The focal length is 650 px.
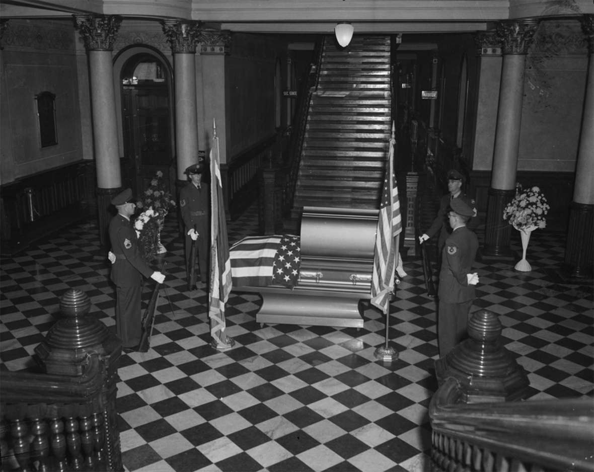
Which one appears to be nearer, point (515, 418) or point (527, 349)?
point (515, 418)

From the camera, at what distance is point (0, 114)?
39.8ft

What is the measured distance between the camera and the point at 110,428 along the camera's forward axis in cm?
392

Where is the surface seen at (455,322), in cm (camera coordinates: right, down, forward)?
(182, 99, 746)

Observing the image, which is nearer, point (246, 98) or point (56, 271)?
point (56, 271)

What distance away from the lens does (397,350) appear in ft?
26.7

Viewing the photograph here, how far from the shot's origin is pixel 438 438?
3477 millimetres

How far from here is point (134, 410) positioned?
6.62 metres

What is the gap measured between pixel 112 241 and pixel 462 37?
11.9m

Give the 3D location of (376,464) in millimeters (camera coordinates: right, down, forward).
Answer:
(700, 2015, 5746)

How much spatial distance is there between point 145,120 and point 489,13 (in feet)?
28.2

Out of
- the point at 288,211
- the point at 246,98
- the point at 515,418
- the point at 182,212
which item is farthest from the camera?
the point at 246,98

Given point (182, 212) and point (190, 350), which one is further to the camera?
point (182, 212)

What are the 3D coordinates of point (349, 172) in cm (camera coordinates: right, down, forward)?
(109, -134, 1366)

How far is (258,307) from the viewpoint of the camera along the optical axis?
9617mm

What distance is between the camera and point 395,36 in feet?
53.6

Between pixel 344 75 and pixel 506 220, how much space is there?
5.65 m

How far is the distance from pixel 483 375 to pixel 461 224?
13.4 feet

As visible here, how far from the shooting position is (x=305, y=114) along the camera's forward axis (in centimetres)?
1463

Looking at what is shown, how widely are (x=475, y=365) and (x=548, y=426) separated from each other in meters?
1.14

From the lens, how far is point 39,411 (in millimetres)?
3434

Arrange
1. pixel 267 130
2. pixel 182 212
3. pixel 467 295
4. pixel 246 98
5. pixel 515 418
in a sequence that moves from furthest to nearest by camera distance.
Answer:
pixel 267 130
pixel 246 98
pixel 182 212
pixel 467 295
pixel 515 418

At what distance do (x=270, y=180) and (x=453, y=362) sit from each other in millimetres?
9312
